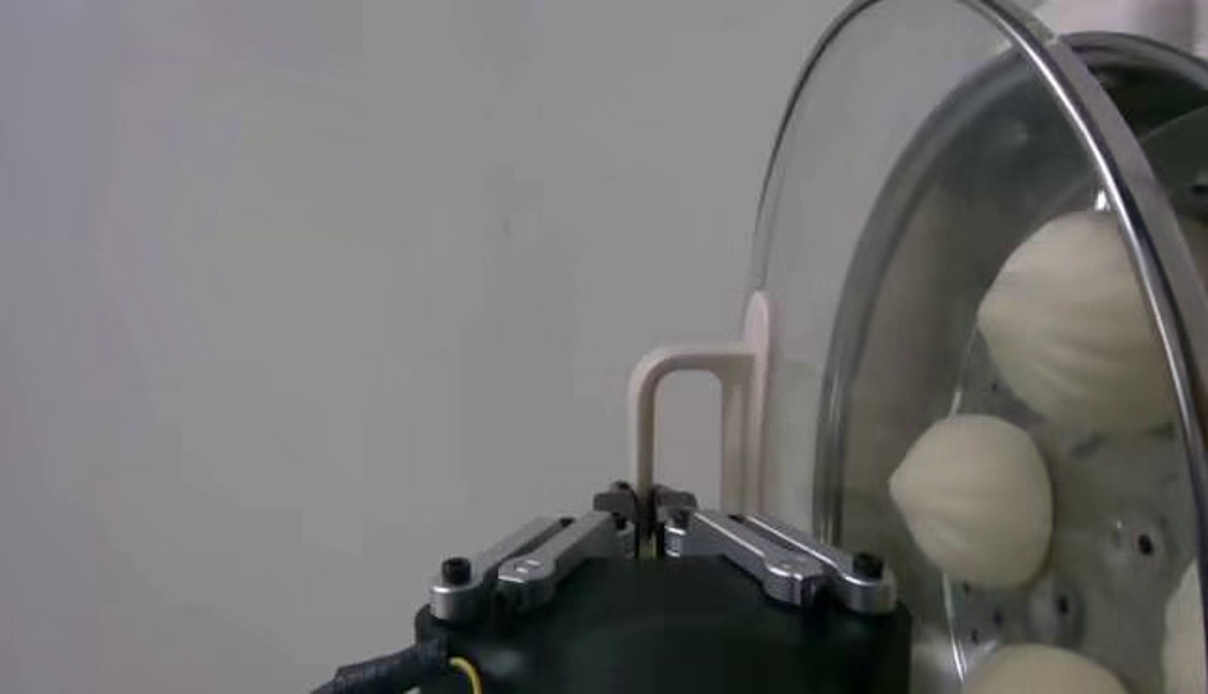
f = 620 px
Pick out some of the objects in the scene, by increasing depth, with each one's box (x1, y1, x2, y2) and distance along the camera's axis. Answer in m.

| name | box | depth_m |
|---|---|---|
| white steamed bun | [978, 211, 1172, 432] | 0.201 |
| white steamed bun | [889, 415, 1053, 588] | 0.255 |

